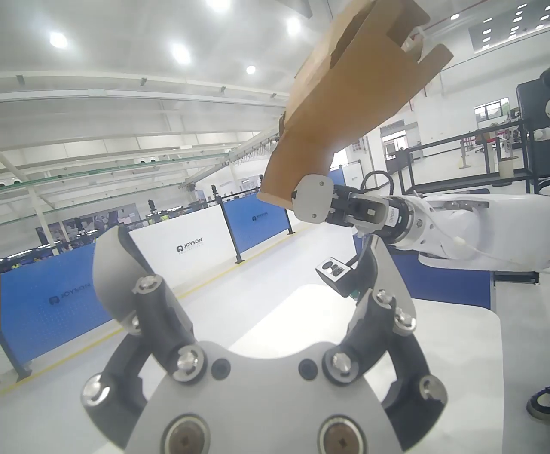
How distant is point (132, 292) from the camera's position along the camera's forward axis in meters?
0.077

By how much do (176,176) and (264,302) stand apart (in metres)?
5.639

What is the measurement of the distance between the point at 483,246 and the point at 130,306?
16.07 inches

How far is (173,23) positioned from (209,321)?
16.483ft

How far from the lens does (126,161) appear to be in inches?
216.57

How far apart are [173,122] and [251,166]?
2.548 m

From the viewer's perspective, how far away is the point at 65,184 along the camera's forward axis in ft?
15.198

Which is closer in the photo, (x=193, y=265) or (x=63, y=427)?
(x=63, y=427)

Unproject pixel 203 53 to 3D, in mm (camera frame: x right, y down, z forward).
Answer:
(-1362, -3702, 4214)

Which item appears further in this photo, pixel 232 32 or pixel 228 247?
pixel 232 32

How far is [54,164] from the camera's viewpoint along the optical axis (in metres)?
4.301

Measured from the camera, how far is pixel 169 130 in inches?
210.33

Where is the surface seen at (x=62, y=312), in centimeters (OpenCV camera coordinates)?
(-234.9, 98.0, 219.8)

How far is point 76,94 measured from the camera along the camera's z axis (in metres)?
3.277

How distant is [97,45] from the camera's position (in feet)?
10.270

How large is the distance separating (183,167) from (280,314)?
21.721 ft

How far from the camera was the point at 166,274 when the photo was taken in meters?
2.980

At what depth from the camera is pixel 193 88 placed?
4674mm

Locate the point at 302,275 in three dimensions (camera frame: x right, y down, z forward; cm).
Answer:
(44.6, 60.9, 257.4)

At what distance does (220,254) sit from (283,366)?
11.672 feet

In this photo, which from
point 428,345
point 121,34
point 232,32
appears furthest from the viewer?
point 232,32

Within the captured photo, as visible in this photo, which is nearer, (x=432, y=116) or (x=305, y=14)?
(x=305, y=14)

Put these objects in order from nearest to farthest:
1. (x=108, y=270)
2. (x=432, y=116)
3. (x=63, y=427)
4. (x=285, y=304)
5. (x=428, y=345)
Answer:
(x=108, y=270) → (x=428, y=345) → (x=285, y=304) → (x=63, y=427) → (x=432, y=116)
